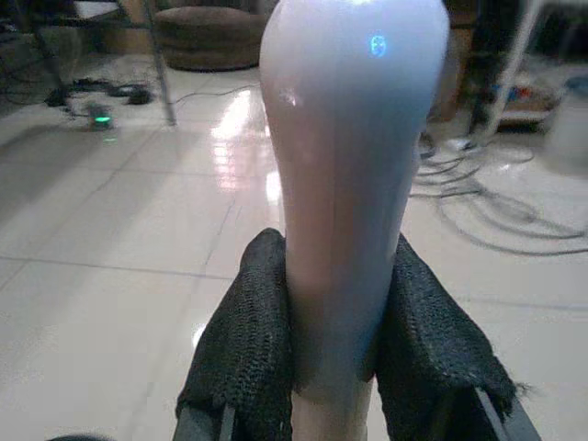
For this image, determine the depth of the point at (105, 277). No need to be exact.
Depth: 38 inches.

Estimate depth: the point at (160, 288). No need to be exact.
The camera is 37 inches from the point at (160, 288).

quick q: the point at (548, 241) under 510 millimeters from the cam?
nope

